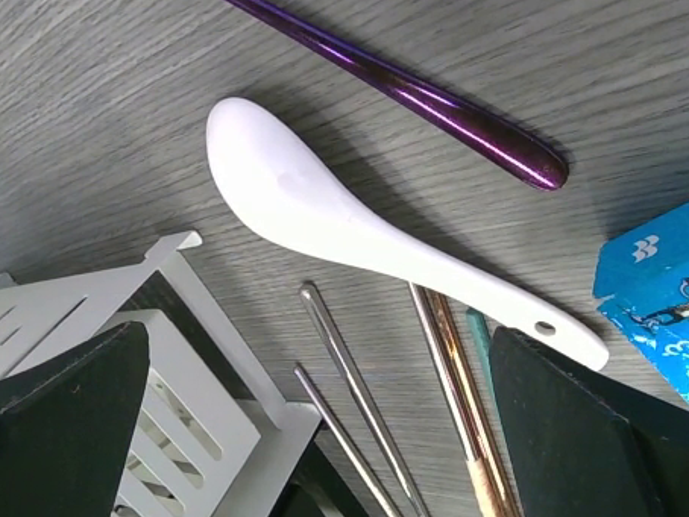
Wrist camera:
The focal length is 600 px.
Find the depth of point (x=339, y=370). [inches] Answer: 9.3
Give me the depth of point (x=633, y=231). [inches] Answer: 5.7
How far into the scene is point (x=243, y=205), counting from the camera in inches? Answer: 7.1
